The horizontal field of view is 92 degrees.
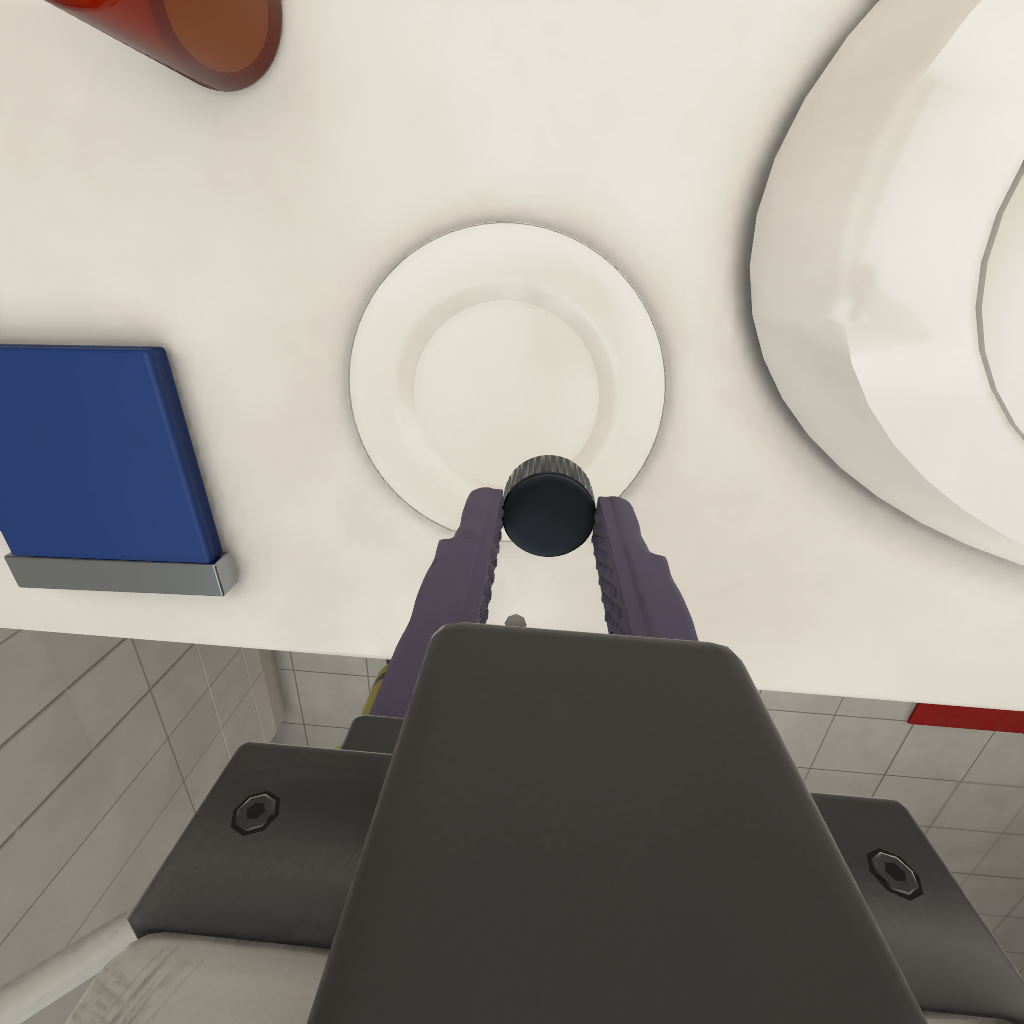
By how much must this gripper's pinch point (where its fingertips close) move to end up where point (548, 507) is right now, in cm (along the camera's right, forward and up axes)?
(0.0, -0.4, 0.2)

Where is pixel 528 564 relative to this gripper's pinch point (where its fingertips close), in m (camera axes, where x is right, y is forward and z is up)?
(0.000, 0.213, -0.040)

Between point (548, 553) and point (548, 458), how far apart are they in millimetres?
33

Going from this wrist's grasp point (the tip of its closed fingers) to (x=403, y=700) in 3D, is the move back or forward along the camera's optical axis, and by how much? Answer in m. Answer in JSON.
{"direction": "back", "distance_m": 0.087}

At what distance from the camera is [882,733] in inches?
62.74

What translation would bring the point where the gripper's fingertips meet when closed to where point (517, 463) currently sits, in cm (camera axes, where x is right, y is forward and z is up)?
(-0.9, 17.2, 3.4)

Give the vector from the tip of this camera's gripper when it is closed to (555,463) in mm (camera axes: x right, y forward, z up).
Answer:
(2, -2, 17)

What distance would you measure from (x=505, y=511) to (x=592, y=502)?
1.14 inches

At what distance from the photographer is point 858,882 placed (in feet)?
0.17

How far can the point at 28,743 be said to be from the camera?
0.81 m

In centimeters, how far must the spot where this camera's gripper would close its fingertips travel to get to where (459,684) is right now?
12.8

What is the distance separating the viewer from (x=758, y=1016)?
0.079ft

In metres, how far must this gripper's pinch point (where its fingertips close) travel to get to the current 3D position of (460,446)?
0.18

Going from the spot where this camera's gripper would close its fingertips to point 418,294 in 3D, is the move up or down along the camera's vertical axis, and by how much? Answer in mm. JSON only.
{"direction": "up", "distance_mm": 128}

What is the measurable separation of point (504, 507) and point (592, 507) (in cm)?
2.9

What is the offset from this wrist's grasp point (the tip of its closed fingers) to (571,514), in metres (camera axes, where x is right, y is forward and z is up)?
(0.007, -0.004, 0.000)

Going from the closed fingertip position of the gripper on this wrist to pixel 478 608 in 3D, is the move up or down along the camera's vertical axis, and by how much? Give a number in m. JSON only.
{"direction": "down", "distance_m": 0.020}

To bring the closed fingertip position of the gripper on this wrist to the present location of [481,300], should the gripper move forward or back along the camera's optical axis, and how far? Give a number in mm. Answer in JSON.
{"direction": "forward", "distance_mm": 127}

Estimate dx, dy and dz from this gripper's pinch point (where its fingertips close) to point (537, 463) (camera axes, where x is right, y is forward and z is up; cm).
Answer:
(-0.4, 0.0, 1.7)

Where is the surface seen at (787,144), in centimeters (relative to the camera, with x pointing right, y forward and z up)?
(13.7, 24.5, 18.2)
